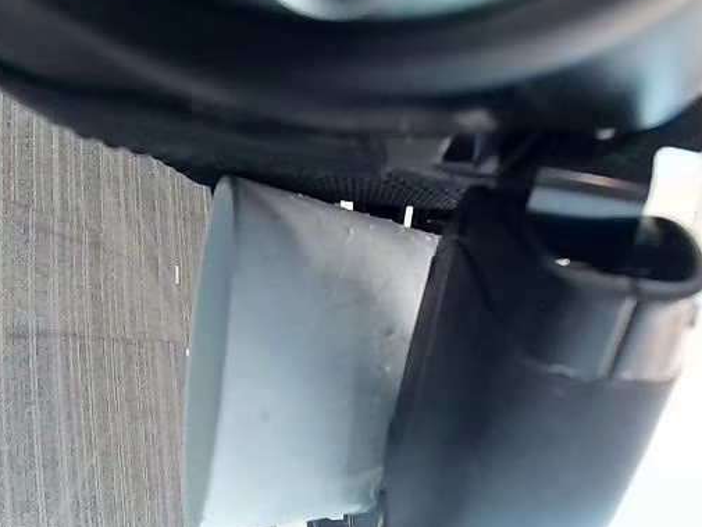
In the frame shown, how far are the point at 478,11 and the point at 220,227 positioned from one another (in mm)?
61

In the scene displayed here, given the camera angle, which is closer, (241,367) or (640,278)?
(640,278)

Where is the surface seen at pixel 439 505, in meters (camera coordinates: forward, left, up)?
(0.066, -0.015, -0.040)

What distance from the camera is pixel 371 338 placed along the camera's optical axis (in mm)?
89

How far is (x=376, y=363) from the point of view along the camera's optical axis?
3.49 inches

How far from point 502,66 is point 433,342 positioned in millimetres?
40

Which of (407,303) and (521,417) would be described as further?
(407,303)

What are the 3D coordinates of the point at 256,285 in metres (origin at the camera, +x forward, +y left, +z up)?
(0.084, 0.018, -0.005)

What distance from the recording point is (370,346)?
0.292 feet

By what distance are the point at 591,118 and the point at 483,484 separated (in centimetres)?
5.5

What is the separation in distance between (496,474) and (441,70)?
2.24 inches

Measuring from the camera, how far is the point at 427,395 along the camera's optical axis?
68mm

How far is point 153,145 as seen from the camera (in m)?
0.065

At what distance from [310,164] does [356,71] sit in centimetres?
1.8

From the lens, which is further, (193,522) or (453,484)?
(193,522)

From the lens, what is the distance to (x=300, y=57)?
5.1 cm

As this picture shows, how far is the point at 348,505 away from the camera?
0.276 feet

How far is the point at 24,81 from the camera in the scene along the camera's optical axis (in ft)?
0.189

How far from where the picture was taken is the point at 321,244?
0.299ft

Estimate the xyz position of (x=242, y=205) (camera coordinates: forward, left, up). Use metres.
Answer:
(0.086, 0.021, 0.011)

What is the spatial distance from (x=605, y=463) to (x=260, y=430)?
60 millimetres
